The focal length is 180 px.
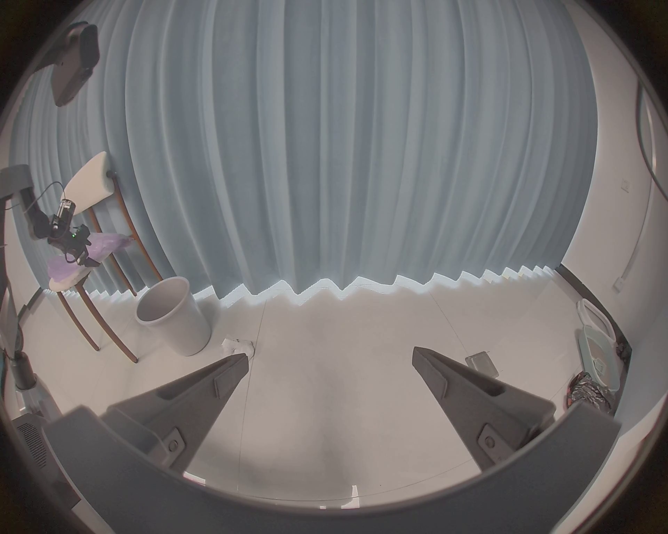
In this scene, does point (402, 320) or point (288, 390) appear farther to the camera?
point (402, 320)

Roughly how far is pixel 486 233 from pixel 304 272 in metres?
0.845

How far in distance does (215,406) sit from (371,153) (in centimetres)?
62.8

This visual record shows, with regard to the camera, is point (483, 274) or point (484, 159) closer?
point (484, 159)

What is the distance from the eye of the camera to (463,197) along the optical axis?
579mm

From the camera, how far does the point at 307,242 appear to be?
0.673m

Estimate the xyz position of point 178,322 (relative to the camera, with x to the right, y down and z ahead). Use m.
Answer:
(-0.473, 0.169, 0.438)

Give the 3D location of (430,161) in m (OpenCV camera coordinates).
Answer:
(0.325, -0.355, 0.507)

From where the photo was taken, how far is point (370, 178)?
55.4cm

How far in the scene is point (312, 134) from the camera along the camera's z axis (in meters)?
0.460

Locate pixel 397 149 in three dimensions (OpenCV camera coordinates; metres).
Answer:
(0.204, -0.372, 0.488)

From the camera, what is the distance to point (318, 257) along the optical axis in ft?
2.458

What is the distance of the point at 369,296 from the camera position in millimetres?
788

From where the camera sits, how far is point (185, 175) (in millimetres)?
459

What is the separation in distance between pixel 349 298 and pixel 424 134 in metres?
0.682

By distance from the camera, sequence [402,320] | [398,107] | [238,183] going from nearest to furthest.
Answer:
1. [398,107]
2. [238,183]
3. [402,320]

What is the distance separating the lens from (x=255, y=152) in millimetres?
495

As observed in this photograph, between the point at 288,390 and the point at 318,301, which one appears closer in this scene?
the point at 288,390

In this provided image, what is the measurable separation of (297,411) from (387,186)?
2.455 feet

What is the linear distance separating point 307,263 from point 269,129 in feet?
1.615

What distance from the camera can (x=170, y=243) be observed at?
1.987 ft

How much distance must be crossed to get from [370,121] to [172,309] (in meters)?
0.961

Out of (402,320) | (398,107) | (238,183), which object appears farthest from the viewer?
(402,320)
